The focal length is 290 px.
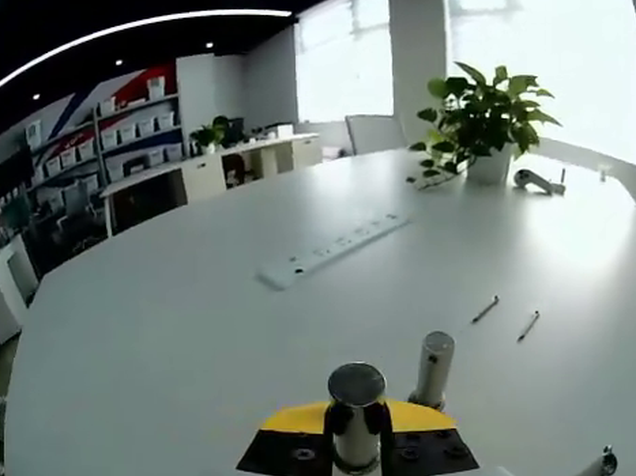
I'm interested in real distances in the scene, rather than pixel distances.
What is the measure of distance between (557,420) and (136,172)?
543.0cm

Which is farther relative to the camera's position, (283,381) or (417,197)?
(417,197)

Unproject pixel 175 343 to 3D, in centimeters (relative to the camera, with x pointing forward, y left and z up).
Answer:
(26.3, 15.5, -10.5)

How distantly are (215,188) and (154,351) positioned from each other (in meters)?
2.623

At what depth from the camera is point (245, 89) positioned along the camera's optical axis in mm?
4960

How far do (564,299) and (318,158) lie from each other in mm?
3213

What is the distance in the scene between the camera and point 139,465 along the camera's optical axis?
0.134 meters

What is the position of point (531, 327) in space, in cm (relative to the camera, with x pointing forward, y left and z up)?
(21.6, -21.0, -8.3)

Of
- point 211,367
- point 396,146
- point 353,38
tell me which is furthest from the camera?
point 353,38

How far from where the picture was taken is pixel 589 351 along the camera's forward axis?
16.6 centimetres

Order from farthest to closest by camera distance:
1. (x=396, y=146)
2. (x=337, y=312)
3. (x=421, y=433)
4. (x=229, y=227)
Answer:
(x=396, y=146) → (x=229, y=227) → (x=337, y=312) → (x=421, y=433)

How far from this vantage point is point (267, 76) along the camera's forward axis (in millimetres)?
4386

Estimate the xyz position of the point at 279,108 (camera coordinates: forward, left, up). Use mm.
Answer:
(4411, 668, 2162)

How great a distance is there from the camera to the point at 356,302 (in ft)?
0.970

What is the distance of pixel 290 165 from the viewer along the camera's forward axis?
3.204 meters

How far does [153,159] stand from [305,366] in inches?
204.05

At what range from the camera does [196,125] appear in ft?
15.120

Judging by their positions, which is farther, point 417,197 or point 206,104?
point 206,104

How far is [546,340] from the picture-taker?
0.641 feet

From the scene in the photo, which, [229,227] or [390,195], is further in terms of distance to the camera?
[390,195]

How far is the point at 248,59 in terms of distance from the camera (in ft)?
15.336

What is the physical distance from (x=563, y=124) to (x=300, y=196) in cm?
228.3

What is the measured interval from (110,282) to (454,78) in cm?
92.0
